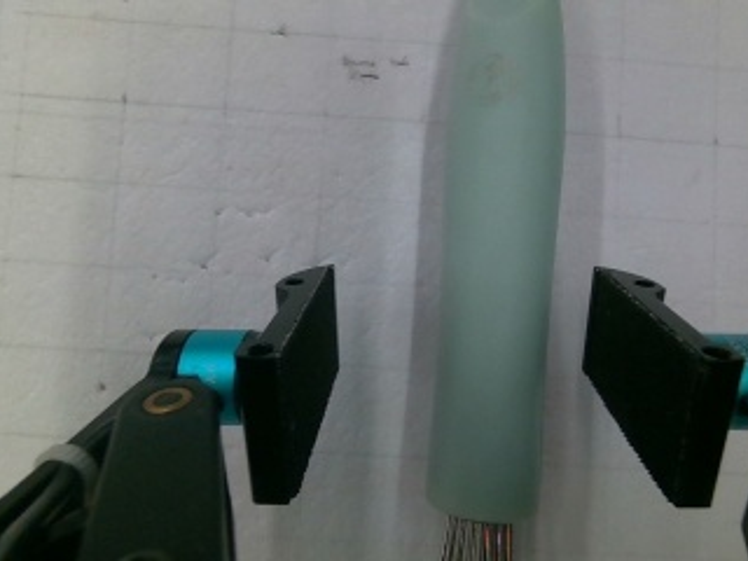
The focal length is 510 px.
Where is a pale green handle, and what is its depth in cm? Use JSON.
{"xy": [508, 99], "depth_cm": 10.0}
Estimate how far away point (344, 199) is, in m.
0.121
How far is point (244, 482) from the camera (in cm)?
10.7
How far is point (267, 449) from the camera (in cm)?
6.9
